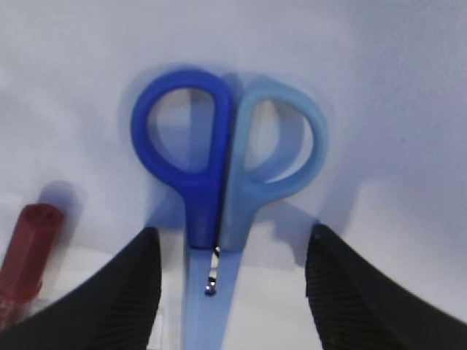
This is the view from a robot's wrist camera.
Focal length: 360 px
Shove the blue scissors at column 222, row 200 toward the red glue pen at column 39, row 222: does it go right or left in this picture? Left
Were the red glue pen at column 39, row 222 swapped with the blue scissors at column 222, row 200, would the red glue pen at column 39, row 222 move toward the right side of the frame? Yes
